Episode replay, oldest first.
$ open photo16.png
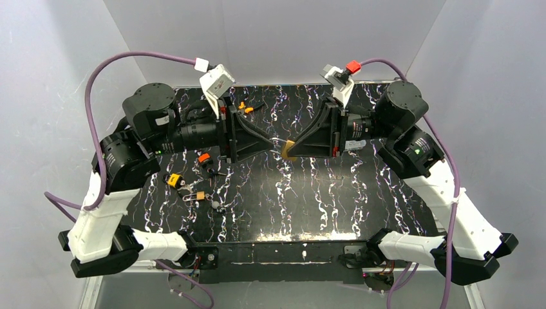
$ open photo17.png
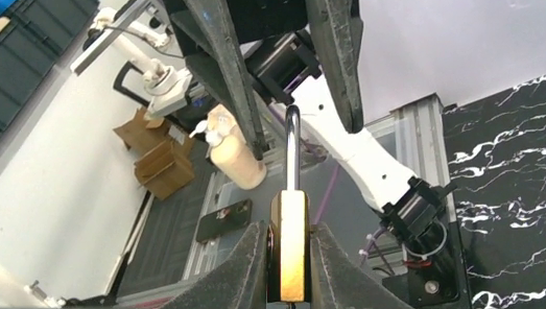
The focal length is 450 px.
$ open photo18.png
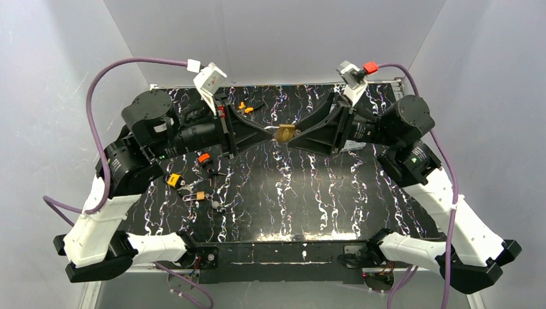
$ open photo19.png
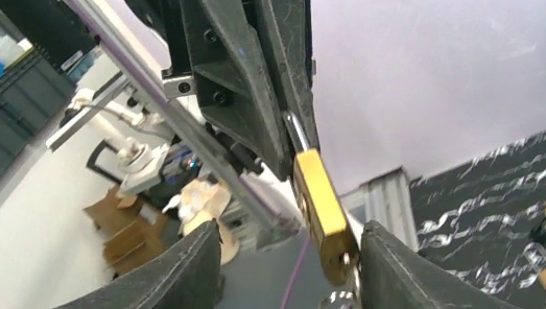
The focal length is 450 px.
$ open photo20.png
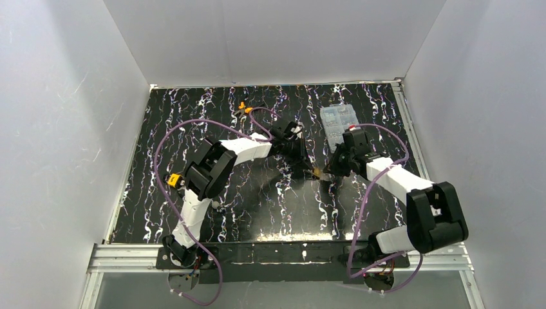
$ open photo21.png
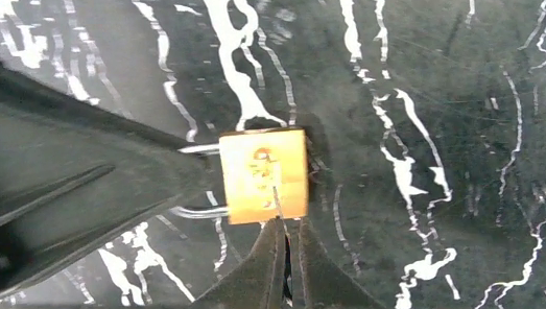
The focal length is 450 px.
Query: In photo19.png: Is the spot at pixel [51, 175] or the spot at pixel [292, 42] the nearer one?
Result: the spot at pixel [292, 42]
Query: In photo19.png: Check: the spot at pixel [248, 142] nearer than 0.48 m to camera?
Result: yes
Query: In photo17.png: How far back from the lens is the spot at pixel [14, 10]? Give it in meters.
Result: 2.47 m
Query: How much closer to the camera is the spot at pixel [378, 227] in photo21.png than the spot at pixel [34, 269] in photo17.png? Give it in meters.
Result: 1.98 m
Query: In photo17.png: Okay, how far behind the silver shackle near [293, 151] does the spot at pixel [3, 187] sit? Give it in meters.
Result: 1.99 m
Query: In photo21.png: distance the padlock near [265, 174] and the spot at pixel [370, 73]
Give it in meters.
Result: 0.06 m
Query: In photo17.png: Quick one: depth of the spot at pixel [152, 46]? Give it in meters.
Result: 1.35 m
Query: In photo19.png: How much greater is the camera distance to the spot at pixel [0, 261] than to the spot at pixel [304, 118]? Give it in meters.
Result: 2.02 m
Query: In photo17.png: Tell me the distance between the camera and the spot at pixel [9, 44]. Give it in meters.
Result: 2.38 m
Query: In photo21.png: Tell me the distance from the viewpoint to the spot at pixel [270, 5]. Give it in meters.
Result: 0.17 m
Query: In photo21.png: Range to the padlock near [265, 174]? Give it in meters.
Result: 0.18 m
